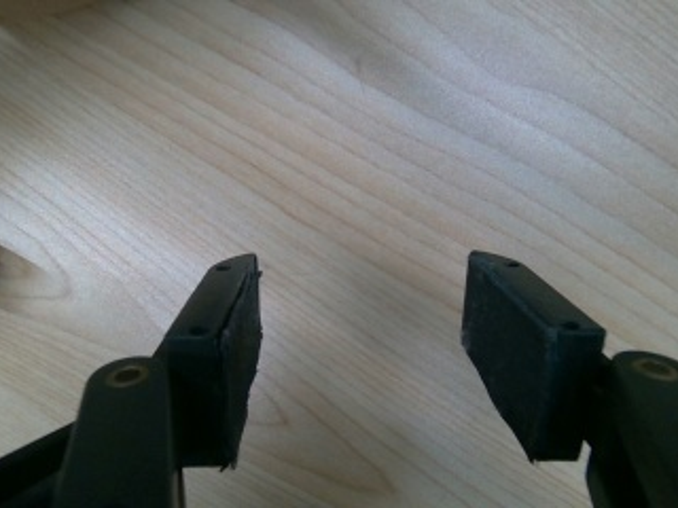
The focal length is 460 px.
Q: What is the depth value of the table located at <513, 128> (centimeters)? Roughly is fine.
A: 14
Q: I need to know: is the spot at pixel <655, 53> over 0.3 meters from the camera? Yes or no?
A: no
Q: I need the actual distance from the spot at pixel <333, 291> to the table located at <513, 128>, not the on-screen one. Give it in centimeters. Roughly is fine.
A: 7
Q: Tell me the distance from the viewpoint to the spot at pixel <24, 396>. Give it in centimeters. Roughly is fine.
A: 14
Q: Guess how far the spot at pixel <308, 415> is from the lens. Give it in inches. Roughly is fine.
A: 6
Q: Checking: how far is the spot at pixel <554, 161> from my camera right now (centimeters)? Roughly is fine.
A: 14
